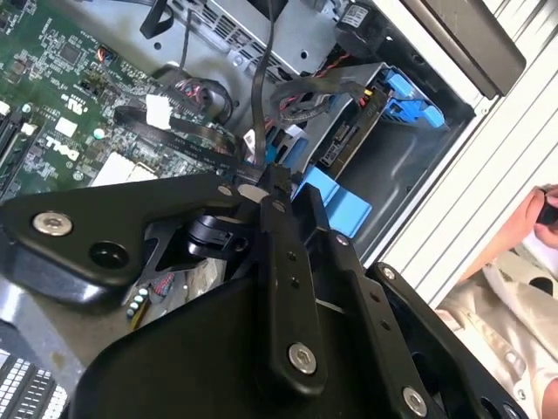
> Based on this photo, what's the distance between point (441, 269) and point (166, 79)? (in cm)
My estimate is 42.4 cm.
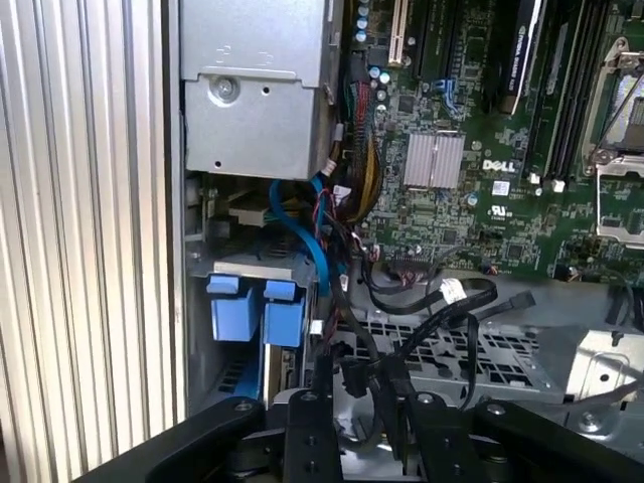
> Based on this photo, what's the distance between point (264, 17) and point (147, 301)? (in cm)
My estimate is 32.5 cm.
